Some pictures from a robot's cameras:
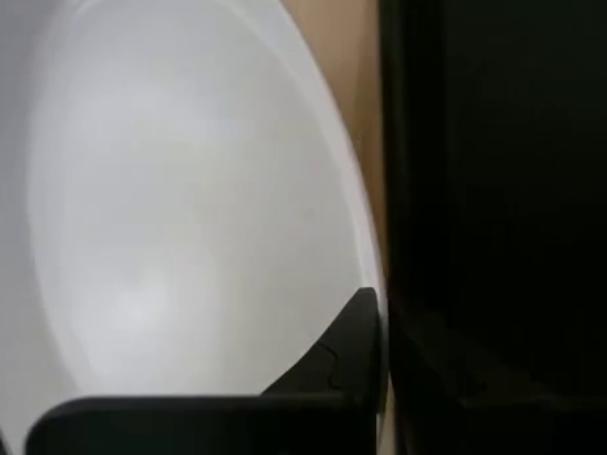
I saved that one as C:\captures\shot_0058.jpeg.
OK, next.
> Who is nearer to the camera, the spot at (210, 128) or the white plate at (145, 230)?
The spot at (210, 128)
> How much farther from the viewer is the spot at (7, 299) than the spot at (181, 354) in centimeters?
Approx. 3.0 centimeters
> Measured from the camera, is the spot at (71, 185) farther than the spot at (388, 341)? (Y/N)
Y
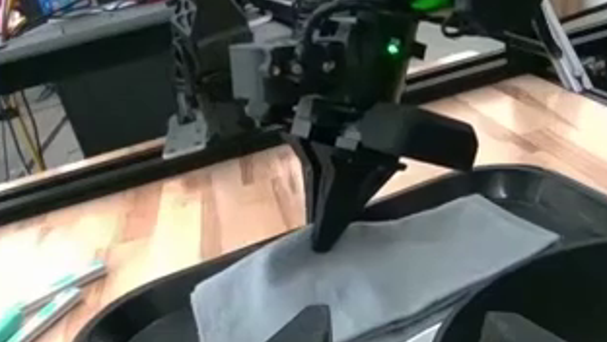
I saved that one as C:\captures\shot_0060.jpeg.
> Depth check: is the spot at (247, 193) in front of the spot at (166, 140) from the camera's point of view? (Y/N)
Y
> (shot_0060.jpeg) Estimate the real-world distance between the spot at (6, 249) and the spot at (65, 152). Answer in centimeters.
Approx. 253.6 centimeters
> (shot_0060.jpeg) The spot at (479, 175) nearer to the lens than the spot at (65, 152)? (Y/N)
Y
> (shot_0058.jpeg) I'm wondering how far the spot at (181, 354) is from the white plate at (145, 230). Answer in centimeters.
Approx. 5.9 centimeters
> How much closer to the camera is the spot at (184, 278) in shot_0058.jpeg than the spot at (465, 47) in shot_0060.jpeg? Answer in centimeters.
64.3 centimeters
